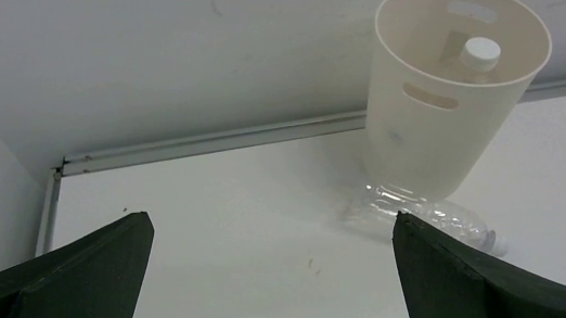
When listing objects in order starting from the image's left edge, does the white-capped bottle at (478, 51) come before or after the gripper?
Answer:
After.
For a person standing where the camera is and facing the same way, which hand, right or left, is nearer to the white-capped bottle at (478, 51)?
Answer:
Right.
